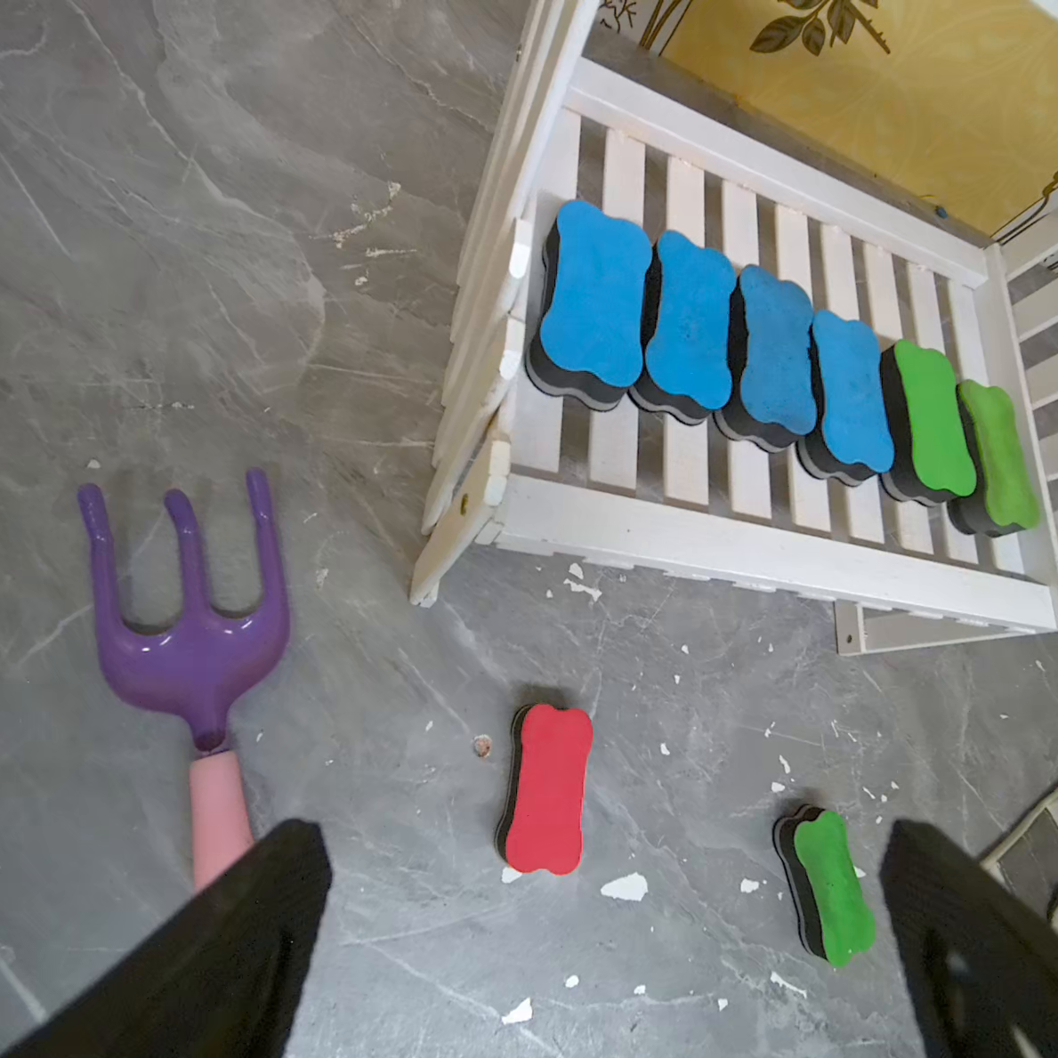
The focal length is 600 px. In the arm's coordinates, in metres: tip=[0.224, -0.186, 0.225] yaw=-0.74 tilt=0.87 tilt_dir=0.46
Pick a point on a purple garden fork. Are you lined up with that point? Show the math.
Purple garden fork: at (191, 608)
Going straight down, the gripper lands at: (414, 771)
Offset right in the image ≈ -0.102 m
Offset up in the image ≈ 0.066 m
Image right, in the arm's axes = (cos(yaw), sin(yaw)) = (cos(-0.74), sin(-0.74)) = (0.738, -0.674)
Image up, in the arm's axes = (-sin(yaw), cos(yaw)) = (0.674, 0.738)
Move = offset right * image right + offset up * image up = -0.102 * (0.738, -0.674) + 0.066 * (0.674, 0.738) = (-0.031, 0.117) m
Target = tip + move = (0.224, -0.186) + (-0.031, 0.117) = (0.193, -0.069) m
Distance to move = sqrt((-0.031)^2 + 0.117^2) = 0.121 m
Lined up (within 0.02 m)? 0.121 >= 0.02, so no
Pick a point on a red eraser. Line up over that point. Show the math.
Red eraser: at (548, 789)
Going straight down, the gripper lands at: (414, 771)
Offset right in the image ≈ 0.062 m
Offset up in the image ≈ -0.008 m
Image right, in the arm's axes = (cos(yaw), sin(yaw)) = (cos(-0.74), sin(-0.74)) = (0.738, -0.674)
Image up, in the arm's axes = (-sin(yaw), cos(yaw)) = (0.674, 0.738)
Move = offset right * image right + offset up * image up = 0.062 * (0.738, -0.674) + (-0.008) * (0.674, 0.738) = (0.040, -0.048) m
Target = tip + move = (0.224, -0.186) + (0.040, -0.048) = (0.264, -0.234) m
Distance to move = sqrt(0.040^2 + (-0.048)^2) = 0.062 m
Lined up already (within 0.02 m)? 0.062 >= 0.02, so no
